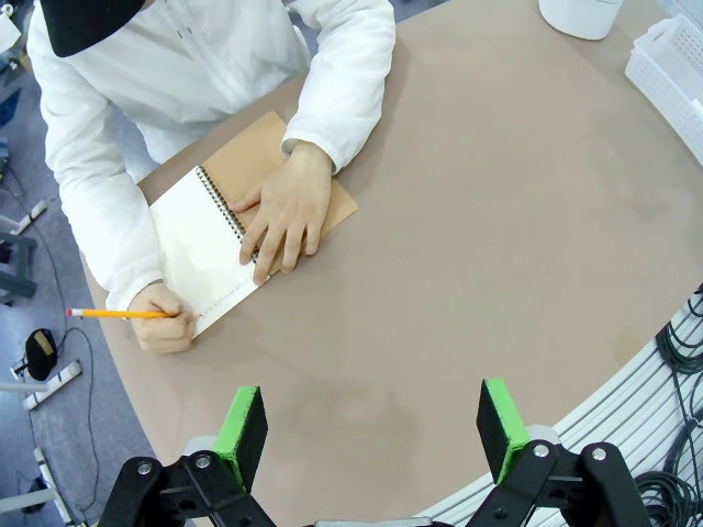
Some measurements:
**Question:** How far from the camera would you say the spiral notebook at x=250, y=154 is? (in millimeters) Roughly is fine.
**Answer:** Around 534 mm

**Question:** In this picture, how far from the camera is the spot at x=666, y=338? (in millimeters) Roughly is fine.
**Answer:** Around 494 mm

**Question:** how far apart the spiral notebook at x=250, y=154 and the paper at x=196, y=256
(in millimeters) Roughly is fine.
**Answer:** Around 162 mm

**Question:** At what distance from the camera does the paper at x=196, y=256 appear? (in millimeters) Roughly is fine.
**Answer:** Around 510 mm

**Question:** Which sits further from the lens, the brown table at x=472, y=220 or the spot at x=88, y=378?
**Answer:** The spot at x=88, y=378

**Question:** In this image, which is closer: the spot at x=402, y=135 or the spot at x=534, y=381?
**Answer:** The spot at x=534, y=381

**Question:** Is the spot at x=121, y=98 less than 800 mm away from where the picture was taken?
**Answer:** Yes

